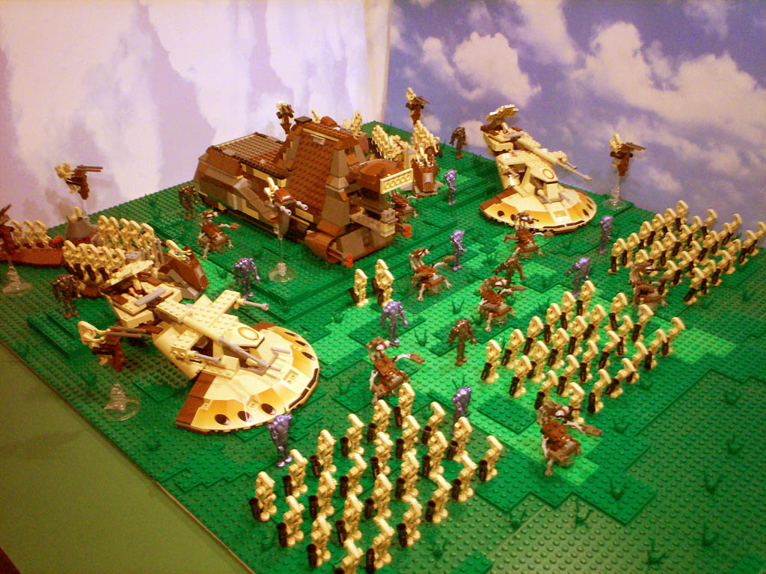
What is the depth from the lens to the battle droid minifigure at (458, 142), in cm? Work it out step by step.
Edges: (457, 126), (459, 159)
Real size across the view: about 5.1 cm
Size in the image = sqrt((459 - 457)^2 + (159 - 126)^2) = 33 px
Focal length: about 800 px
Distance = focal length * real size / size in the image = 800 * 5.1 / 33 = 123.6 cm
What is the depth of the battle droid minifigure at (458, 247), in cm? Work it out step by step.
Edges: (457, 229), (459, 269)
Real size across the view: about 4.8 cm
Size in the image = sqrt((459 - 457)^2 + (269 - 229)^2) = 40 px
Distance = focal length * real size / size in the image = 800 * 4.8 / 40 = 96.0 cm
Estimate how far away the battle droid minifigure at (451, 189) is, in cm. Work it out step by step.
Edges: (451, 169), (448, 204)
Real size across the view: about 5.0 cm
Size in the image = sqrt((451 - 448)^2 + (204 - 169)^2) = 35 px
Distance = focal length * real size / size in the image = 800 * 5.0 / 35 = 114.3 cm
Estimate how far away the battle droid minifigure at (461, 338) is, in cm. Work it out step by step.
Edges: (465, 318), (459, 366)
Real size across the view: about 4.8 cm
Size in the image = sqrt((465 - 459)^2 + (366 - 318)^2) = 48 px
Distance = focal length * real size / size in the image = 800 * 4.8 / 48 = 80.0 cm
